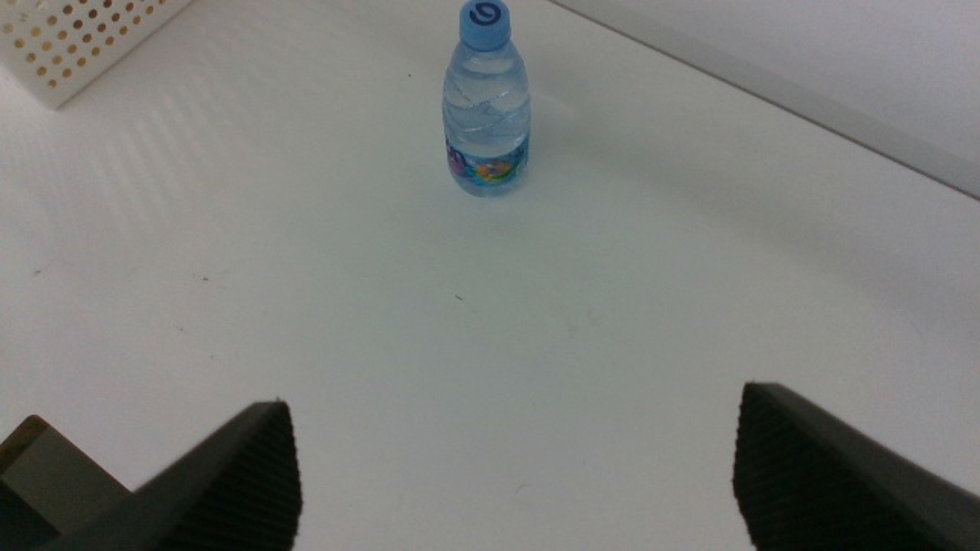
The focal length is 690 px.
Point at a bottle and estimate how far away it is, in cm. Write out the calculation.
Location: (484, 91)
Edge pixels: (444, 97), (529, 97)
Size in pixels = 529 - 444 = 85 px
Physical size ≈ 6.2 cm
Distance = focal length * physical size / size in pixels = 690 * 6.2 / 85 = 50.3 cm
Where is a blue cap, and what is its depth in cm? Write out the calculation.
Location: (495, 31)
Edge pixels: (460, 25), (509, 25)
Size in pixels = 509 - 460 = 49 px
Physical size ≈ 3.1 cm
Distance = focal length * physical size / size in pixels = 690 * 3.1 / 49 = 43.7 cm
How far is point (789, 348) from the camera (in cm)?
50.9
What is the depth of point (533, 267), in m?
0.540
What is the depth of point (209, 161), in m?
0.583
